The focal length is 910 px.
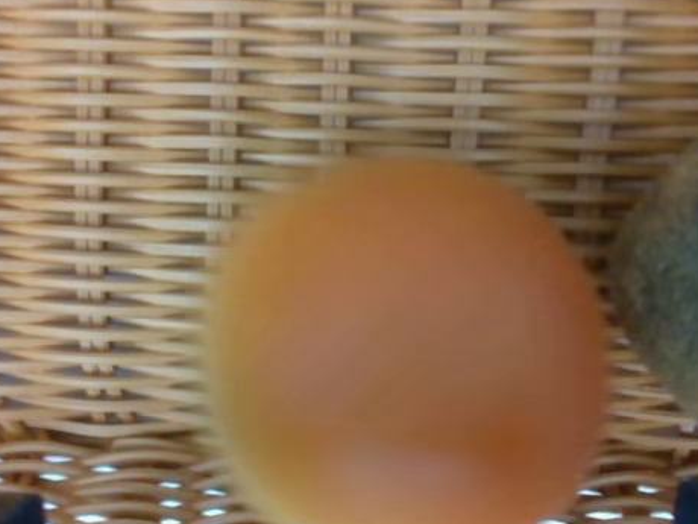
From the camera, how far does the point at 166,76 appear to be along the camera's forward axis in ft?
0.643

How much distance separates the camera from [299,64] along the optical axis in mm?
195

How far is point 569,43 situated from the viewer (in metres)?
0.194

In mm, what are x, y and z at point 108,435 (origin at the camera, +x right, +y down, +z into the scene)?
(-56, 40, 211)

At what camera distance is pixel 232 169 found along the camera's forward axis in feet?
0.656

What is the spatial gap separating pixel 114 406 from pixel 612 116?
128 mm

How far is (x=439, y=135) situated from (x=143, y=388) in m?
0.088

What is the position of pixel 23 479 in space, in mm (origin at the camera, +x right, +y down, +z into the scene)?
(-72, 48, 202)

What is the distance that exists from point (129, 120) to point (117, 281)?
0.036m

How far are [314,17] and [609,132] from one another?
67 millimetres

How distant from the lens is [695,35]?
0.639 ft

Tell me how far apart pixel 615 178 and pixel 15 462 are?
14.7cm

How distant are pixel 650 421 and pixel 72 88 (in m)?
0.147

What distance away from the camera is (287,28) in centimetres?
19.3

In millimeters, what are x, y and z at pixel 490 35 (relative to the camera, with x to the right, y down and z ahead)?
(29, -47, 193)

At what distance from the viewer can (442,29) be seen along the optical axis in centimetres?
19.3

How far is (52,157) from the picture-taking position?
199mm

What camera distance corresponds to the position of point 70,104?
0.647 feet
